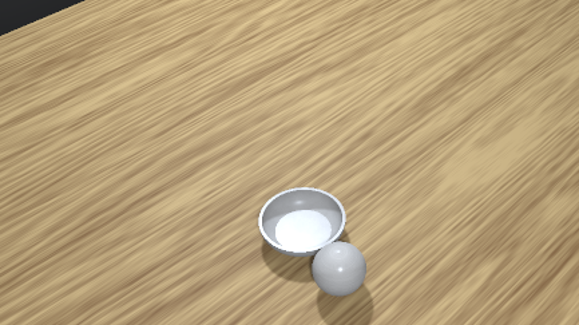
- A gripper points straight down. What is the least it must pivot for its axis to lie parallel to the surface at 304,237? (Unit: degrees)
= 90
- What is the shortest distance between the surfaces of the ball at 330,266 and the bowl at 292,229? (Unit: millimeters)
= 7
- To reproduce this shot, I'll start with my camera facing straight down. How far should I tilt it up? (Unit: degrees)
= 47
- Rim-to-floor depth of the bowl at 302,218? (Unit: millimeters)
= 21
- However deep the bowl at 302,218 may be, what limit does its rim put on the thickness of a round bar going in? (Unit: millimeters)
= 91
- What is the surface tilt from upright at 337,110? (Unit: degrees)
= 90
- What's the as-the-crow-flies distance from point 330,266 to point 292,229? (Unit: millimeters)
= 111
